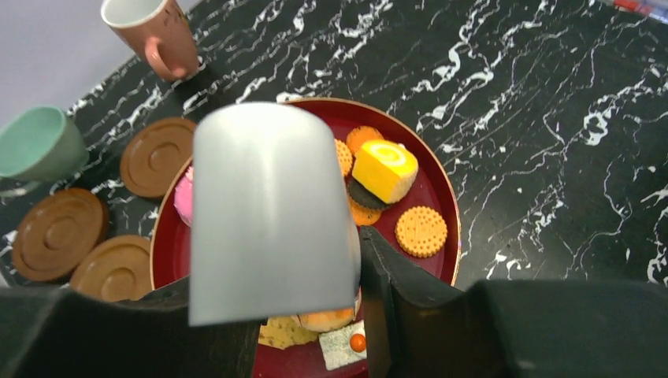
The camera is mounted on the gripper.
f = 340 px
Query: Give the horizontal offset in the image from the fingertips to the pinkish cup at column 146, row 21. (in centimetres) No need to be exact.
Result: 19 centimetres to the left
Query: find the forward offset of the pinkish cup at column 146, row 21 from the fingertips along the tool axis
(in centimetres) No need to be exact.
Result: 30 centimetres
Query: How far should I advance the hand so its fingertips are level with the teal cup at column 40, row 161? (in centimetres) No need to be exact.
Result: 18 centimetres
